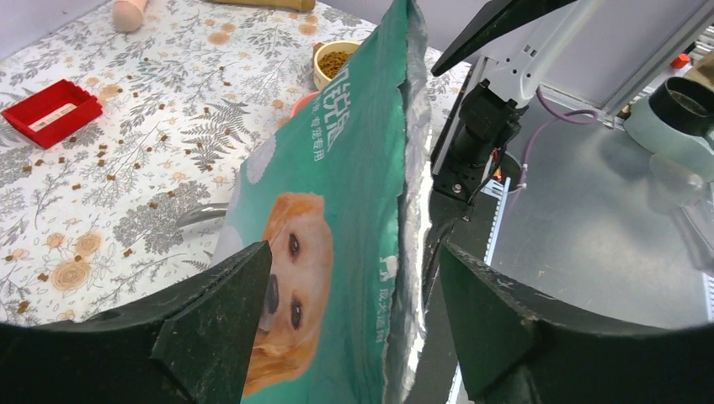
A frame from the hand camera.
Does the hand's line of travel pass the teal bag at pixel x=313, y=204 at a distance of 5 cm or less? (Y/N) Y.
